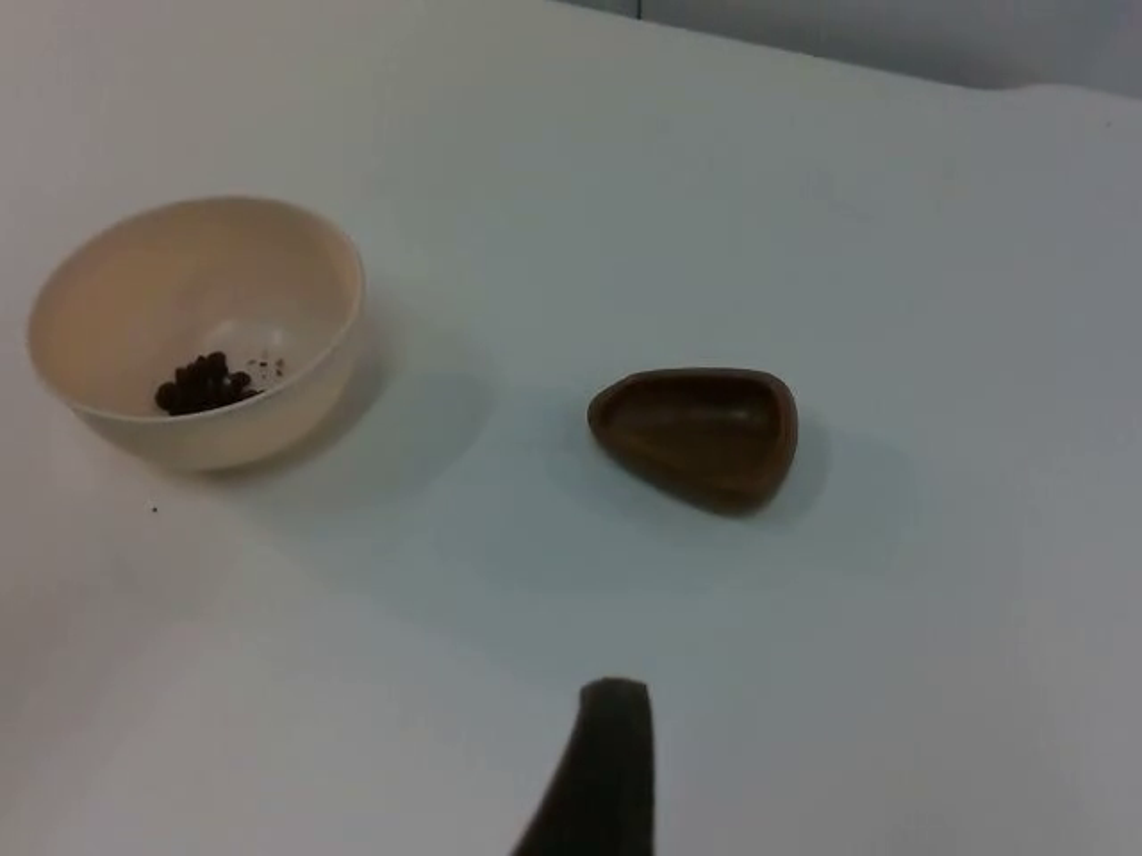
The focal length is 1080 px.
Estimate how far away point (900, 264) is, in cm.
58.5
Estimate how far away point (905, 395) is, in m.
0.52
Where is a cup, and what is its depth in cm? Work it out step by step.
Pixel: (696, 434)
Endpoints: (596, 441), (796, 441)
Apparent size = 796 - 596 = 200 px
Physical size ≈ 8.8 cm
Distance = focal length · physical size / apparent size = 1080 · 8.8 / 200 = 47.5 cm
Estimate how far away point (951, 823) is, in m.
0.39
